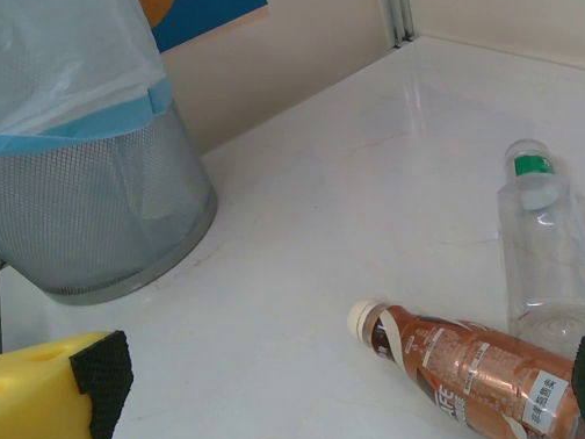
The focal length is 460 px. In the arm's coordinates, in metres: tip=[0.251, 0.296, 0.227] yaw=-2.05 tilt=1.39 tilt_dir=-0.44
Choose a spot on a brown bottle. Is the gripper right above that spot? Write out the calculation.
Brown bottle: at (500, 384)
Going straight down, the gripper lands: below the picture
Error right in the picture ≈ 0.044 m
Error up in the picture ≈ 0.073 m
Picture right, in the arm's axes = (cos(yaw), sin(yaw)) = (cos(-2.05), sin(-2.05)) = (-0.461, -0.887)
Picture up, in the arm's axes = (-sin(yaw), cos(yaw)) = (0.887, -0.461)
Move = error right × picture right + error up × picture up = 0.044 × (-0.461, -0.887) + 0.073 × (0.887, -0.461) = (0.044, -0.073) m
Target = tip + move = (0.251, 0.296) + (0.044, -0.073) = (0.295, 0.223) m
Distance to move = √(0.044² + (-0.073)²) = 0.085 m
Lined up (within 0.02 m)? 0.085 ≥ 0.02, so no
